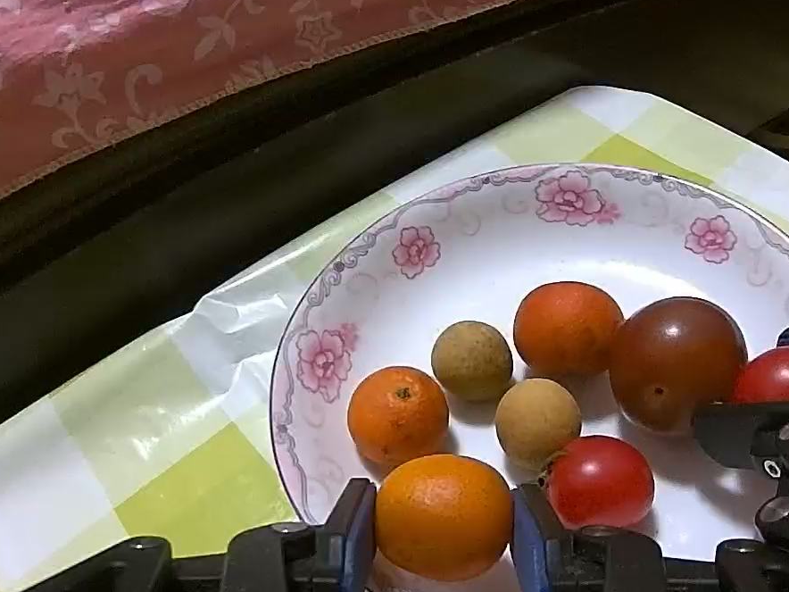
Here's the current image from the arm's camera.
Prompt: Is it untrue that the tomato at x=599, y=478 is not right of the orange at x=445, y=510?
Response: Yes.

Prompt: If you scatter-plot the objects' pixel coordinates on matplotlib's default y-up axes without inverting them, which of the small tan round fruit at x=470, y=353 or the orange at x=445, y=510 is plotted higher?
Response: The orange.

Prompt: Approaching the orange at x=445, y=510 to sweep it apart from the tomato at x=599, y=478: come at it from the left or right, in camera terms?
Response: Right.

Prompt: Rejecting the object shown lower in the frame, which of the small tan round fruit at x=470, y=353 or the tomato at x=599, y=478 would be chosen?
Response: The small tan round fruit.

